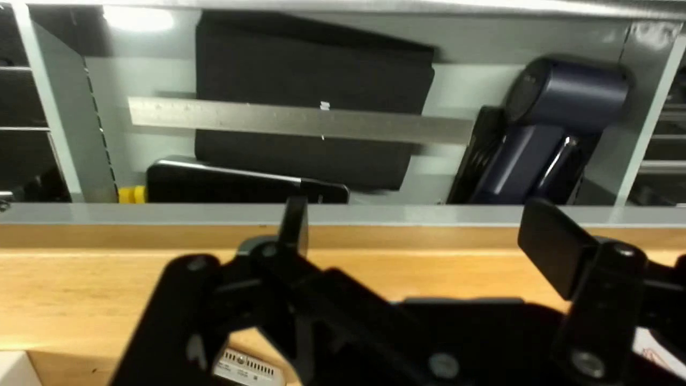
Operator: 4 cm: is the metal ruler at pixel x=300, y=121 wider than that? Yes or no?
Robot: no
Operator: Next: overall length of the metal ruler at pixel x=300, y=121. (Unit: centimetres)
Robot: roughly 30.8 cm
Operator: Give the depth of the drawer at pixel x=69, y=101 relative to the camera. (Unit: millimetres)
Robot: roughly 345 mm
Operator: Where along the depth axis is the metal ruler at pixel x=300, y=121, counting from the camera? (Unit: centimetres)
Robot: roughly 34.6 cm
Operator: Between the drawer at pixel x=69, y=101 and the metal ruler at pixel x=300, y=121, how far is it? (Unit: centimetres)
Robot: roughly 20.3 cm
